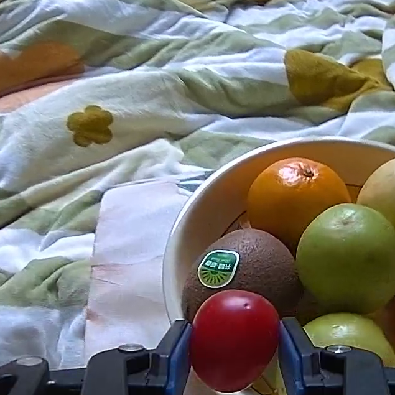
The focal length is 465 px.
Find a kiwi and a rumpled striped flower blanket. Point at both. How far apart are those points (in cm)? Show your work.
Kiwi: at (251, 266), depth ≈ 20.9 cm
Rumpled striped flower blanket: at (48, 101), depth ≈ 61.6 cm
Offset in the image plane ≈ 34.0 cm
Depth offset = 61.6 - 20.9 = 40.7 cm
Distance = sqrt(offset in the image plane^2 + depth offset^2) = sqrt(34.0^2 + 40.7^2) = 53.0 cm
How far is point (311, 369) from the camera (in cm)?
10.4
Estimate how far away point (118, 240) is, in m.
0.28
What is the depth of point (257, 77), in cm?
65.5
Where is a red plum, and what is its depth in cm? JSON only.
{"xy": [234, 339], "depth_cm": 13.4}
